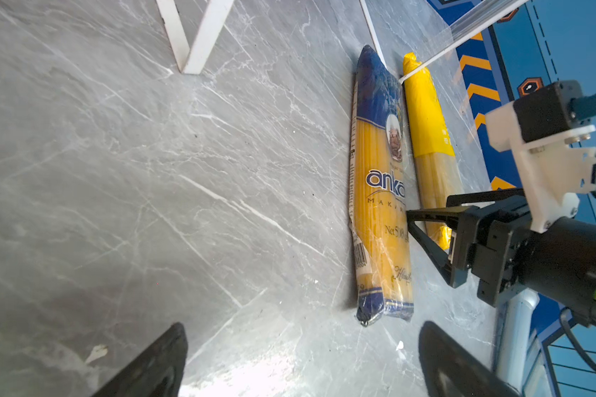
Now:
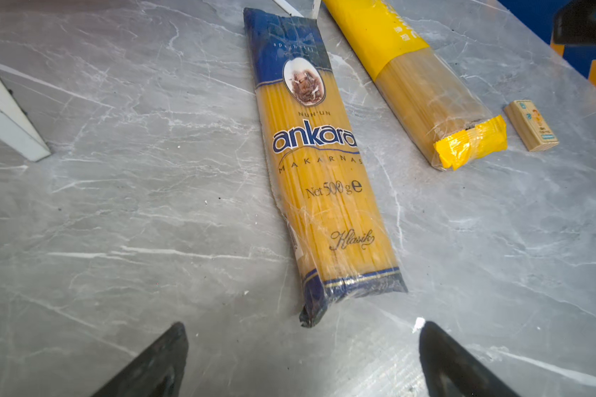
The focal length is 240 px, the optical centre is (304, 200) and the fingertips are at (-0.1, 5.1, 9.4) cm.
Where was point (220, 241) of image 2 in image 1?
[307, 231]
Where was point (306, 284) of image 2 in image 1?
[367, 294]
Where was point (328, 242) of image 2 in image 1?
[392, 271]
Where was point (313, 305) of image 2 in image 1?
[371, 311]
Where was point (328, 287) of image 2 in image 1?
[387, 304]
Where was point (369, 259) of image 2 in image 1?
[407, 293]
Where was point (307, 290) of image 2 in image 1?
[368, 300]
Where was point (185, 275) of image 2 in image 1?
[280, 248]
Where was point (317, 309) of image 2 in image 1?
[372, 316]
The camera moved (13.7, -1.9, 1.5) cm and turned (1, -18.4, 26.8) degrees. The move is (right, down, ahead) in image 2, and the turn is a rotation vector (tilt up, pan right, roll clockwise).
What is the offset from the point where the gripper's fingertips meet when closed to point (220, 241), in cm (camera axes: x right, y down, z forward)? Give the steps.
Match in image 1: (307, 231)
Lens distortion: small
Without the rotation = (307, 231) rotated by (-1, 18.4, -26.8) degrees = (400, 214)
Disparity in x = 400 − 220 = 180 px
Pixels from centre = 400 − 304 = 96 px
Depth = (focal length × move right − pixels from centre × move ahead) / disparity = (240 × 13.7 − 96 × 1.5) / 180 = (3288 − 144) / 180 = 3144 / 180 = 17.5 cm
Right of the camera ≈ -6.1 cm
Down from the camera ≈ 2.8 cm
Offset = (right, down, depth) − fingertips = (-6.1, 2.8, 17.5) − (-0.1, 5.1, 9.4) = (-6.0, -2.3, 8.1) cm
Between the fingers? no
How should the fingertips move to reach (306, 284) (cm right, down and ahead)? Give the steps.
Match in image 1: (367, 294)
Lens distortion: small
Without the rotation = (367, 294) rotated by (-1, 18.4, -26.8) degrees = (506, 251)
Disparity in x = 506 − 306 = 200 px
Pixels from centre = 506 − 304 = 202 px
Depth = (focal length × move right − pixels from centre × move ahead) / disparity = (240 × 13.7 − 202 × 1.5) / 200 = (3288 − 303) / 200 = 2985 / 200 = 14.9 cm
Right of the camera ≈ 0.1 cm
Down from the camera ≈ 4.9 cm
Offset = (right, down, depth) − fingertips = (0.1, 4.9, 14.9) − (-0.1, 5.1, 9.4) = (0.2, -0.2, 5.5) cm
Between the fingers? no
